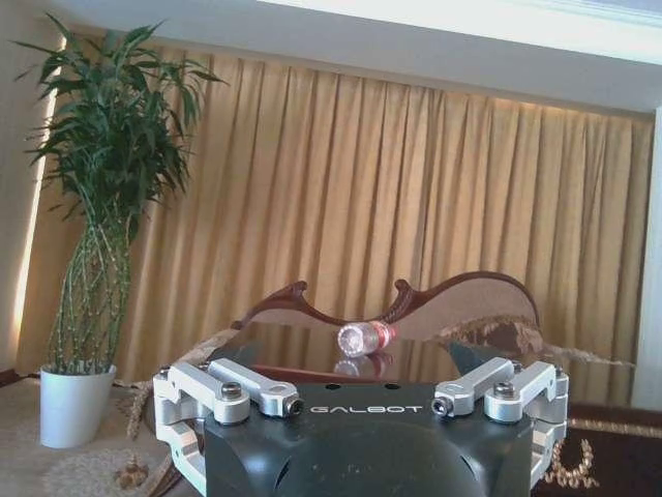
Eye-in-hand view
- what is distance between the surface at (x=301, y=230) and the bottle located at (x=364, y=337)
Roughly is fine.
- Approximately 2.1 meters.
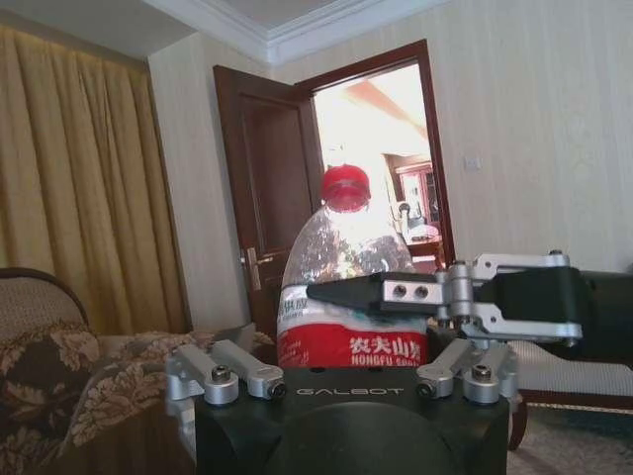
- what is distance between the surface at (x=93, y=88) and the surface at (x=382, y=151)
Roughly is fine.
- Approximately 1.9 meters.
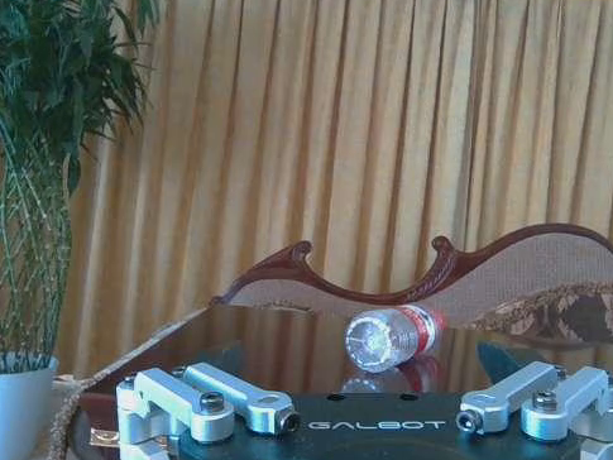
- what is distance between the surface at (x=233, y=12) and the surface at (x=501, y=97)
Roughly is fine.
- Approximately 1.4 meters.
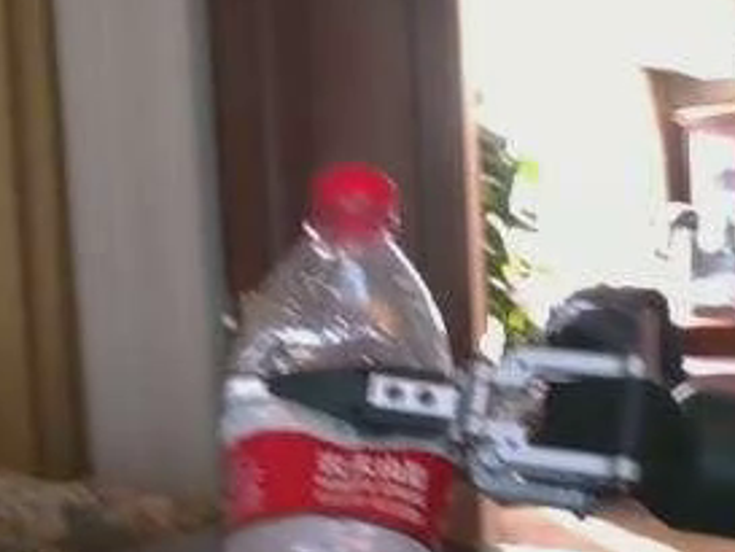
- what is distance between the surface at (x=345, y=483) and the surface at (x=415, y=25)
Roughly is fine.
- Approximately 2.5 meters.
